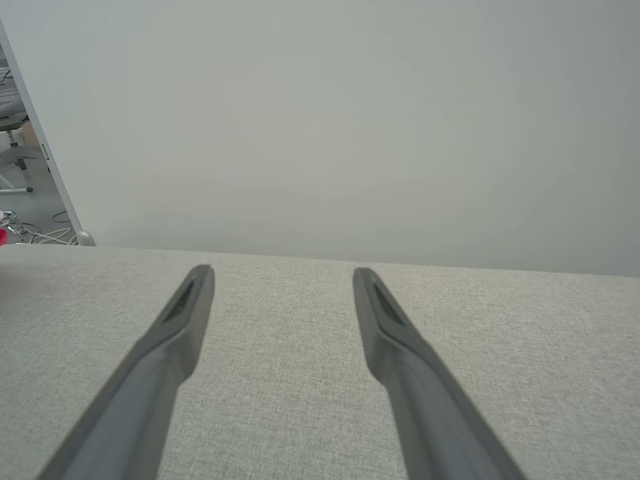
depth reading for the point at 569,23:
0.425 m
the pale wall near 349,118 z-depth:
0.526 m
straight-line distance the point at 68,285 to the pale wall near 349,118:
0.432 m
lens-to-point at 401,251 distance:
0.610 m
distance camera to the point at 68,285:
0.352 m
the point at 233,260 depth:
0.408 m
